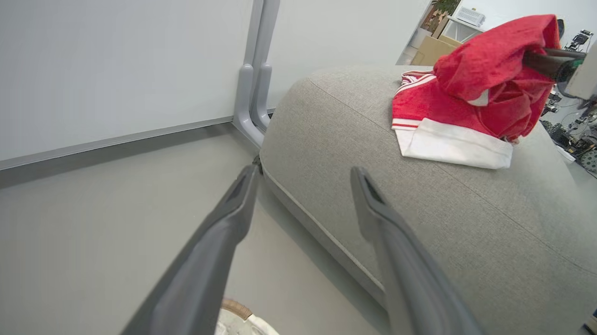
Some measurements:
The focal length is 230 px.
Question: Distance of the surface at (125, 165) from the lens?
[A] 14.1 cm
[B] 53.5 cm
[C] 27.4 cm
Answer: [B] 53.5 cm

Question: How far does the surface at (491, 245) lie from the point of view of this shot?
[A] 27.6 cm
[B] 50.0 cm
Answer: [A] 27.6 cm

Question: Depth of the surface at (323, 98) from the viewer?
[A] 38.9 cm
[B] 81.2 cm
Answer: [A] 38.9 cm

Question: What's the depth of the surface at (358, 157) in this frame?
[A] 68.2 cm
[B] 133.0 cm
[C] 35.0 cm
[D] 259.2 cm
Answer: [C] 35.0 cm

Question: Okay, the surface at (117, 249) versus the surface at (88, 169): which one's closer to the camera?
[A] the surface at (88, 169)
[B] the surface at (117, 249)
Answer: [B] the surface at (117, 249)

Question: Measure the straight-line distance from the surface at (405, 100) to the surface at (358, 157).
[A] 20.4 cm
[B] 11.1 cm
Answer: [B] 11.1 cm

